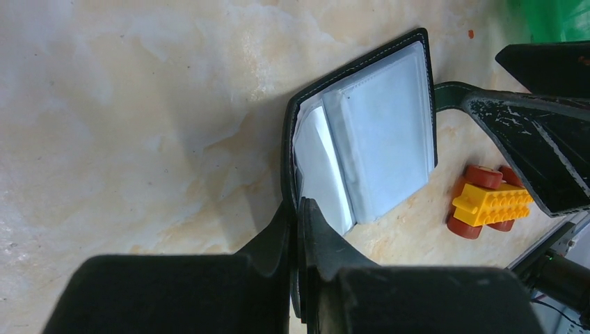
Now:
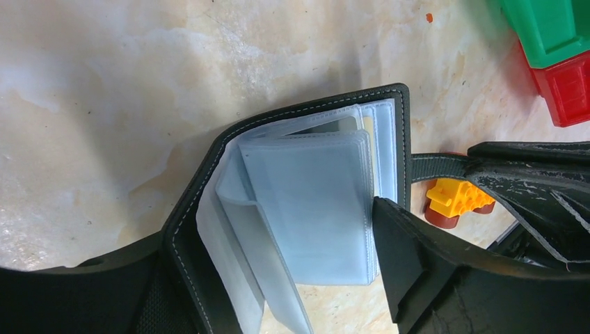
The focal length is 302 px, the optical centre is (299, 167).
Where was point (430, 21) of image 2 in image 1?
[471, 37]
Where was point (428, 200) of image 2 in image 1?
[452, 208]
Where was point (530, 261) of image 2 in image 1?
[541, 292]
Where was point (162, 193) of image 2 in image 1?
[230, 155]
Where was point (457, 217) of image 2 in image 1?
[480, 228]
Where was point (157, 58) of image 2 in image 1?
[251, 28]
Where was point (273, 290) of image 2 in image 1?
hidden
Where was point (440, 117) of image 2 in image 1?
[470, 129]
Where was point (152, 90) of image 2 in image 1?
[241, 57]
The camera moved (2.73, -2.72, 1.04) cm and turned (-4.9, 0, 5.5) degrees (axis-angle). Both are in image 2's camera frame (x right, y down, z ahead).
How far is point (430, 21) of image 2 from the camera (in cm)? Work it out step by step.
Same point in image 1: (471, 37)
Lens distortion: small
Corrected for the turn = (471, 37) rotated by (4.9, 0, -5.5) degrees = (464, -12)
Shift in x = 464 - 430 = 34 px
Pixels from centre = 464 - 299 = 165 px
Depth = (focal length · move right - pixels from centre · move ahead) / shift = (302 · 2.73 - 165 · 1.04) / 34 = (824.46 - 171.6) / 34 = 652.86 / 34 = 19.2 cm
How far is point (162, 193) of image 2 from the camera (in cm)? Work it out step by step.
Same point in image 1: (230, 155)
Lens distortion: small
Corrected for the turn = (230, 155) rotated by (4.9, 0, -5.5) degrees = (227, 136)
Shift in x = 227 - 162 = 65 px
Pixels from centre = 227 - 299 = -72 px
Depth = (focal length · move right - pixels from centre · move ahead) / shift = (302 · 2.73 - (-72) · 1.04) / 65 = (824.46 - (-74.88)) / 65 = 899.34 / 65 = 13.8 cm
